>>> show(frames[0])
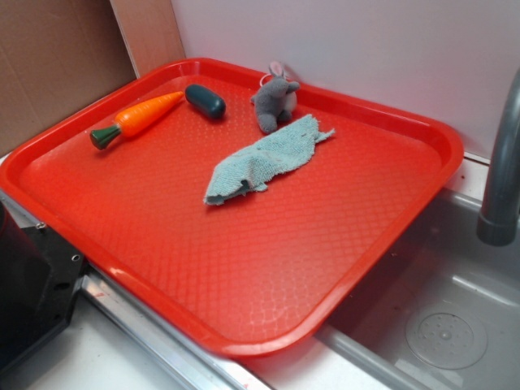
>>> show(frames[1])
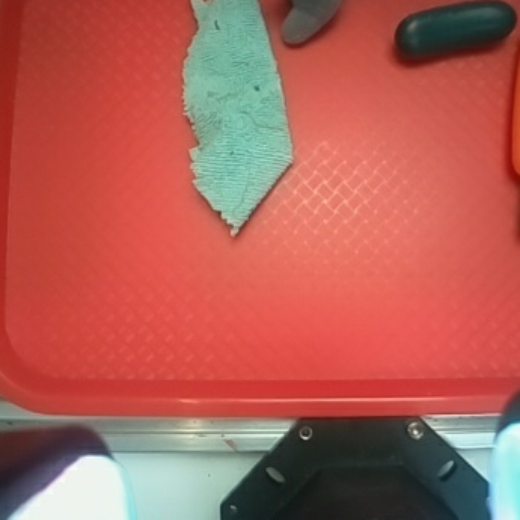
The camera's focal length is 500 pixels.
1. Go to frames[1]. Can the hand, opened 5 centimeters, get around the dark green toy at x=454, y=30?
yes
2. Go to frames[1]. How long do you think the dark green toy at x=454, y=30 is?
7.1 centimeters
